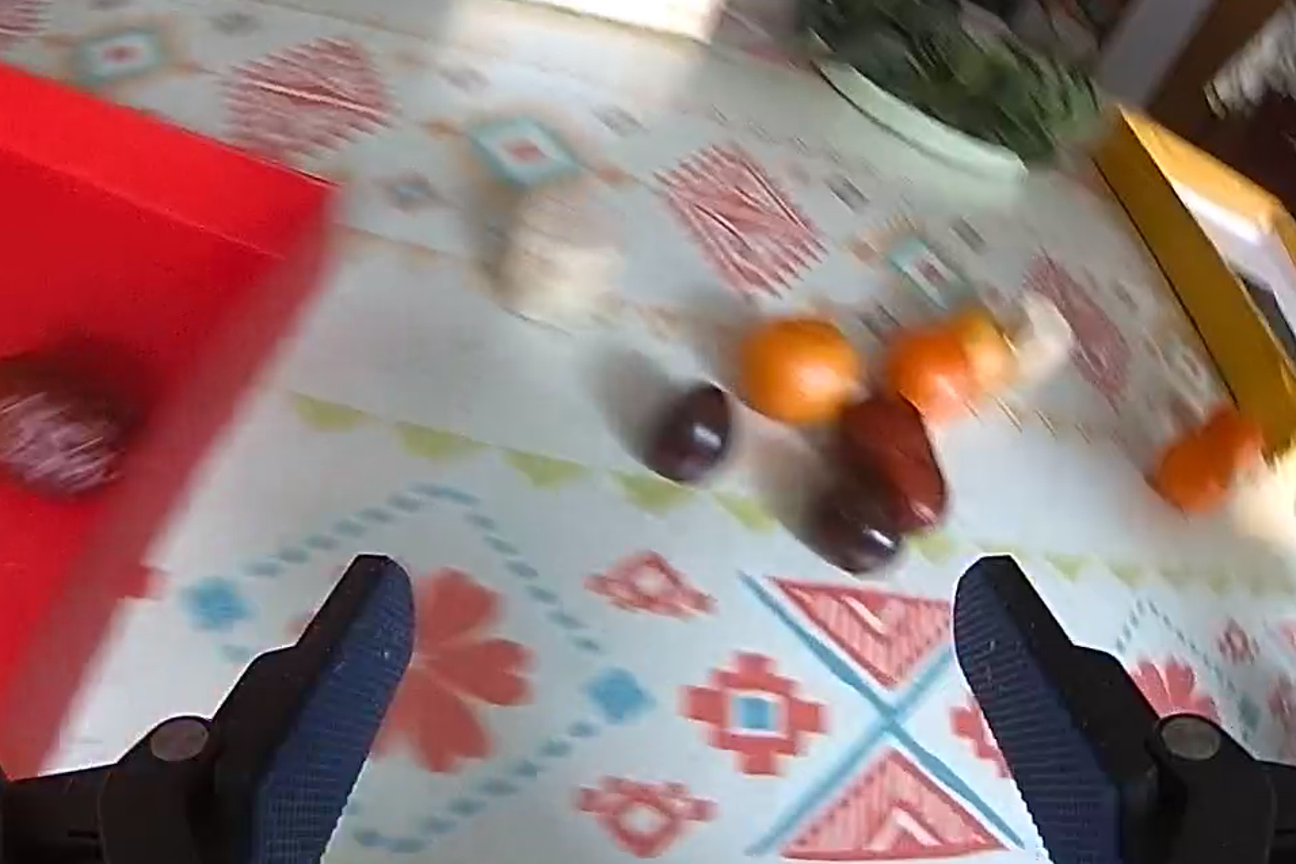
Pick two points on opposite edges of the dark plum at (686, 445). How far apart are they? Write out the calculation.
Actual size ≈ 2.9 cm
Opposite edges: (665, 476), (725, 393)
Apparent size = √((725 − 665)² + (476 − 393)²) = 102 px
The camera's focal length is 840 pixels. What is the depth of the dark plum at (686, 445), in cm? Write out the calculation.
Depth = focal length × actual size / apparent size = 840 × 2.9 / 102 = 23.9 cm
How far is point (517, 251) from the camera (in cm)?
24.9
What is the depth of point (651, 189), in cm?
33.9
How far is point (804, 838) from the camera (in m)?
0.175
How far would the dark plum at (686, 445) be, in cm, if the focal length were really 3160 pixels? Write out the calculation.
Depth = focal length × actual size / apparent size = 3160 × 2.9 / 102 = 89.8 cm
